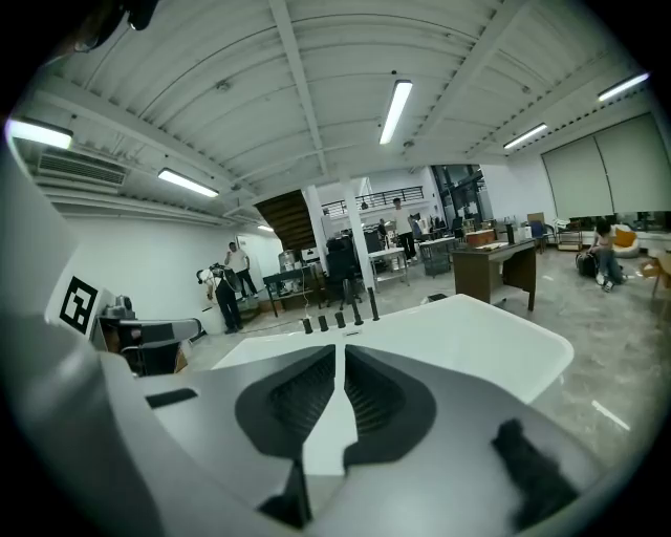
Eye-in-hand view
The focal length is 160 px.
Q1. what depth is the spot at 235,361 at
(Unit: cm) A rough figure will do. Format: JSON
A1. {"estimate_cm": 77}

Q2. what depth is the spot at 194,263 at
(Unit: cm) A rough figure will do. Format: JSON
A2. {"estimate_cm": 310}

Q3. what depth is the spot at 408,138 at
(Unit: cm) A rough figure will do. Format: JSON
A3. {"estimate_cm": 250}

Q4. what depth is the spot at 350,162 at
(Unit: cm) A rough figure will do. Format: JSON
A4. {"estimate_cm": 328}

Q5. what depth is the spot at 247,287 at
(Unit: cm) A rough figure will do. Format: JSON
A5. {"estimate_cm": 453}

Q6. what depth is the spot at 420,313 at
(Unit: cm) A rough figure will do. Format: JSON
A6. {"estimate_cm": 86}

